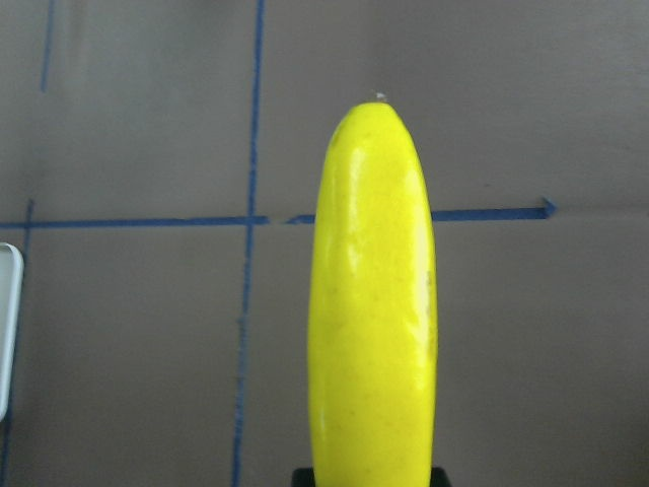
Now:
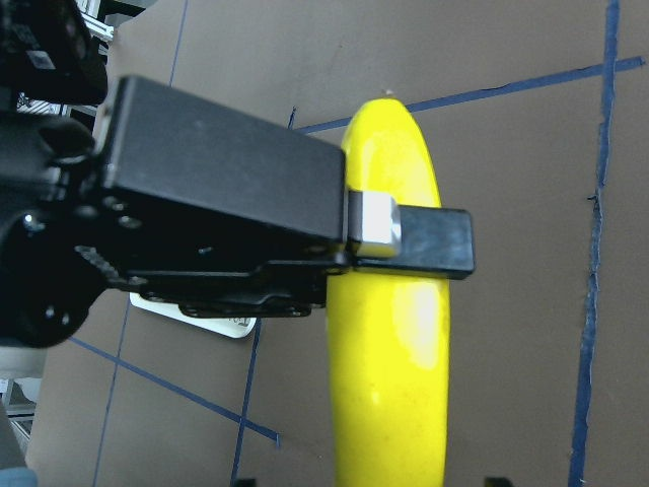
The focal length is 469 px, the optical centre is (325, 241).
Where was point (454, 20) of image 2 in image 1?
[156, 152]
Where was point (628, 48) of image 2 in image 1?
[260, 208]
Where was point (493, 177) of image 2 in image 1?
[180, 294]
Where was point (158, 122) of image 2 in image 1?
out of view
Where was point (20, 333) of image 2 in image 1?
out of view
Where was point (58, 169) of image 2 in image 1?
out of view
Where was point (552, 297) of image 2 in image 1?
[214, 394]
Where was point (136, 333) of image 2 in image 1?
out of view
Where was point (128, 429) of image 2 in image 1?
out of view
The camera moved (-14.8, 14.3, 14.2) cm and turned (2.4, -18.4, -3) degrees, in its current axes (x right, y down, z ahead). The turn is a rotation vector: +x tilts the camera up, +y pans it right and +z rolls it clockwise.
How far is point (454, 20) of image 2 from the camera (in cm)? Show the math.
Match in image 1: (156, 152)
Lens distortion: small
With the camera's turn undone = (156, 152) rotated by (-2.4, 18.4, 3) degrees = (318, 173)
Shift in y = 173 - 20 = 153 px
Pixels from centre = 173 - 241 = -68 px
Depth = (focal length * move down - pixels from centre * move ahead) / shift = (469 * 14.3 - (-68) * 14.2) / 153 = (6706.7 - (-965.6)) / 153 = 7672.3 / 153 = 50.1 cm
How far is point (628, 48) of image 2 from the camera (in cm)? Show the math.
Match in image 1: (260, 208)
Lens distortion: small
With the camera's turn undone = (260, 208) rotated by (-2.4, 18.4, 3) degrees = (413, 228)
Shift in x = 413 - 628 = -215 px
Pixels from centre = 413 - 325 = 88 px
Depth = (focal length * move right - pixels from centre * move ahead) / shift = (469 * (-14.8) - 88 * 14.2) / (-215) = (-6941.2 - 1249.6) / (-215) = -8190.8 / (-215) = 38.1 cm
